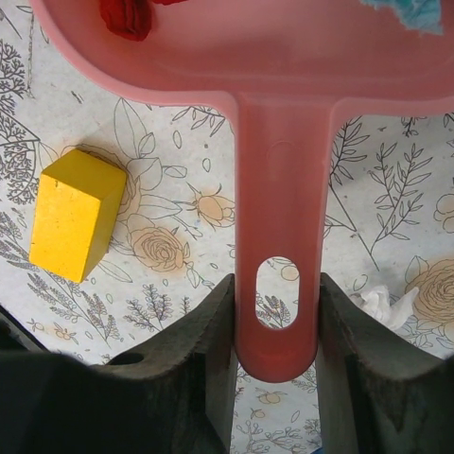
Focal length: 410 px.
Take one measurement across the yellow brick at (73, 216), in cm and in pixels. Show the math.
Actual size ≈ 5.5 cm
Opposite edges: (58, 275), (89, 155)
Size in pixels = √((89 - 58)² + (275 - 155)²) = 124 px
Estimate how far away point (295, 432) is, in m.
0.27
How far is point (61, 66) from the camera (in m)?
0.16
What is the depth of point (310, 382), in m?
0.24
